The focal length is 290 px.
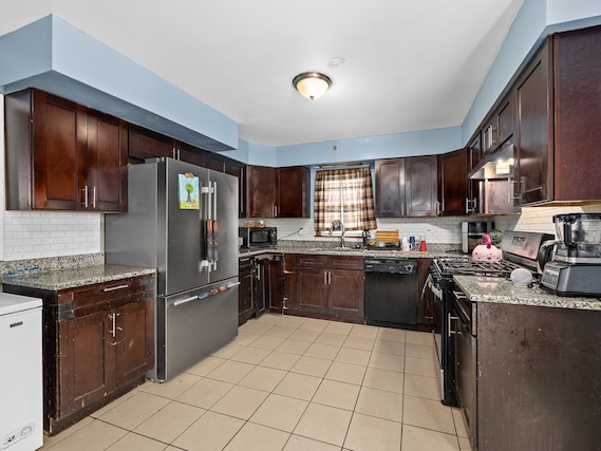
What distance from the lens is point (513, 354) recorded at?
1.45 m

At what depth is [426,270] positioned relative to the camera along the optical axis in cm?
345

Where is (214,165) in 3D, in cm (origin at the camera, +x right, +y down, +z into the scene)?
(-107, -76, 375)

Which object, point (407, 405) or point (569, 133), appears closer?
point (569, 133)

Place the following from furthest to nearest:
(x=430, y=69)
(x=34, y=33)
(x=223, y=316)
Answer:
(x=223, y=316)
(x=430, y=69)
(x=34, y=33)

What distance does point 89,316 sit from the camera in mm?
2056

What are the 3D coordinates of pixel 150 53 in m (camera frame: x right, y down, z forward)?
(-1.10, -1.27, 2.22)

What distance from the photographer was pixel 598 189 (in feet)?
4.39

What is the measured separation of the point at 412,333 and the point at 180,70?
3621 millimetres

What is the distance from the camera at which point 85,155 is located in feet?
7.69

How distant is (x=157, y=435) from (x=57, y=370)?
0.74 m

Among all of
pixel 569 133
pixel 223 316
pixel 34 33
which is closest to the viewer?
pixel 569 133

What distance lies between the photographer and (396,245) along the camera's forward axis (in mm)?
4139

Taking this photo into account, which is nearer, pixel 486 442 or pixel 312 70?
pixel 486 442

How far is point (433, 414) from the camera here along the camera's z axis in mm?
1992

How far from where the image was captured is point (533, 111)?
5.09 ft

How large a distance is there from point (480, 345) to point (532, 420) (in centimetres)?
42

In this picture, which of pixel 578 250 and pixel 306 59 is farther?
pixel 306 59

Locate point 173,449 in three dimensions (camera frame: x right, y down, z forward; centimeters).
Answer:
(-73, 130, 175)

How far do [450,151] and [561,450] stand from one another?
3167mm

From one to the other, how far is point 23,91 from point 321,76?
83.8 inches

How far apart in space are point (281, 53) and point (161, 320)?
7.64 ft

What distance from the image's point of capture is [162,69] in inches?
96.1
